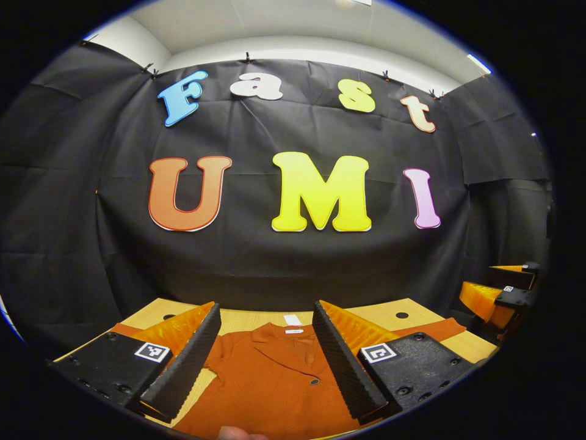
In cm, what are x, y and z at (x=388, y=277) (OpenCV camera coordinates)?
(37.8, 24.6, 66.9)

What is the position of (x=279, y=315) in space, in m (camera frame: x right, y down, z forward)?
(-0.041, 0.381, 0.616)

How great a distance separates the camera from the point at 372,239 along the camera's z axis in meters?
0.64

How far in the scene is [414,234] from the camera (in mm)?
658

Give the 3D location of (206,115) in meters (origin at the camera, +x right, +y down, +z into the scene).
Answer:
(-0.323, -0.468, 0.609)

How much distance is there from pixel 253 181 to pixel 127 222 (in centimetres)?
50.1

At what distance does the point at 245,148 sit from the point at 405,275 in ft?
2.72

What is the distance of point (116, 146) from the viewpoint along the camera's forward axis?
501 mm

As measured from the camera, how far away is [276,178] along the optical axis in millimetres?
618

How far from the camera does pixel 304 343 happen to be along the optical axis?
429 millimetres

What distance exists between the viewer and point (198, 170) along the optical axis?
1.966 ft

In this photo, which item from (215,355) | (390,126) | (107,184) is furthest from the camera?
(390,126)

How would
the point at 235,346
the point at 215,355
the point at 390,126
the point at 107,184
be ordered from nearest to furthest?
the point at 215,355, the point at 235,346, the point at 107,184, the point at 390,126

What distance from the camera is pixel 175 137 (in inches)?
23.21

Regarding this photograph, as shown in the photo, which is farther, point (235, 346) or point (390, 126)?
point (390, 126)

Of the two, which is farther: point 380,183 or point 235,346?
point 380,183

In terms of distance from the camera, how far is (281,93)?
0.66m

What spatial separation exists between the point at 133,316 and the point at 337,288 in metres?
0.73

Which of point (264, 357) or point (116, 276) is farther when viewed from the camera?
point (116, 276)

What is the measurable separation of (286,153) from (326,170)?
5.90 inches

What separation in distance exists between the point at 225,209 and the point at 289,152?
0.30 m

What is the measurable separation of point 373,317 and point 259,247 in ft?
1.64

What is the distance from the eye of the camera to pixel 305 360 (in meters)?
0.34
